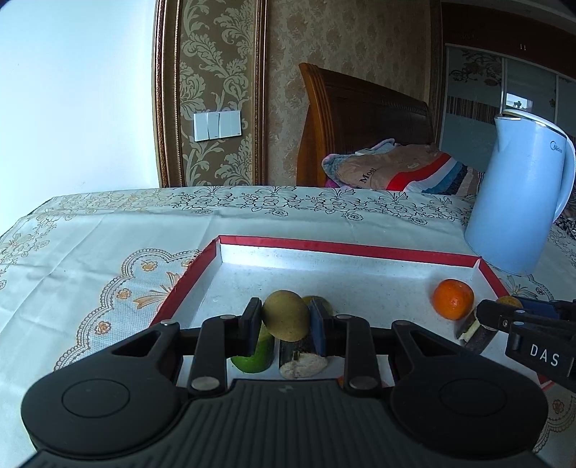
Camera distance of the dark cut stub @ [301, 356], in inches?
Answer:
The depth is 6.4 in.
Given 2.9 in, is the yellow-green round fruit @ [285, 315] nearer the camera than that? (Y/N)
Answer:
N.
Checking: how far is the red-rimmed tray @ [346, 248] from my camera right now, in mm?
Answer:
Looks like 280 mm.
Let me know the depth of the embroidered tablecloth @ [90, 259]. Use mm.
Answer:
287 mm from the camera.
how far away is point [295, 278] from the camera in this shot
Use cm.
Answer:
I'd say 27.6 cm.
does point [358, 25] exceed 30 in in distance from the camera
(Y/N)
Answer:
Y.
